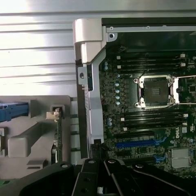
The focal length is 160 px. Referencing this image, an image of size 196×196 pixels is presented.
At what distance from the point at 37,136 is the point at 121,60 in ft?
0.79

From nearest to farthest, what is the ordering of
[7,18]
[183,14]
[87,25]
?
[87,25], [7,18], [183,14]

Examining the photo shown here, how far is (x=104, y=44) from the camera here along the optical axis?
0.21 m

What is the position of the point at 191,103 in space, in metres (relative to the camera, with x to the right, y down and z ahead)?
(0.218, 0.013, 0.383)

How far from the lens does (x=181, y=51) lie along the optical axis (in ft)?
1.24

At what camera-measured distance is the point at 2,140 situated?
342 millimetres

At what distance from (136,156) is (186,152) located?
119mm

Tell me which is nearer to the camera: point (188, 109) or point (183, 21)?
point (183, 21)

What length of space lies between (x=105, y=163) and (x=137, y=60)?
302 mm

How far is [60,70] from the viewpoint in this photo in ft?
1.22

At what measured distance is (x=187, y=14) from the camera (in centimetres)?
39.8

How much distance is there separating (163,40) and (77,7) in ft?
0.70

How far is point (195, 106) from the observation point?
390 mm

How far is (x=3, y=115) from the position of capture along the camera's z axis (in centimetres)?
21.5

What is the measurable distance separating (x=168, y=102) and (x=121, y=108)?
113mm

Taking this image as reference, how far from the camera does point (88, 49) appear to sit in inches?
8.40

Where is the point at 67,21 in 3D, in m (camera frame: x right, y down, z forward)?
(-0.071, -0.178, 0.370)

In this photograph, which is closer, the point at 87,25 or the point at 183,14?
the point at 87,25

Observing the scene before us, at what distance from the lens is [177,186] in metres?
0.08

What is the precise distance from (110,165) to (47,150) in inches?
11.67

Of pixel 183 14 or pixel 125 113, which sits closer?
pixel 125 113

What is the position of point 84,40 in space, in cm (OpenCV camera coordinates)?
(-1.8, -7.5, 21.1)

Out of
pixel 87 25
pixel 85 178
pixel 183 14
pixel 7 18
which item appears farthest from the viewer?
pixel 183 14
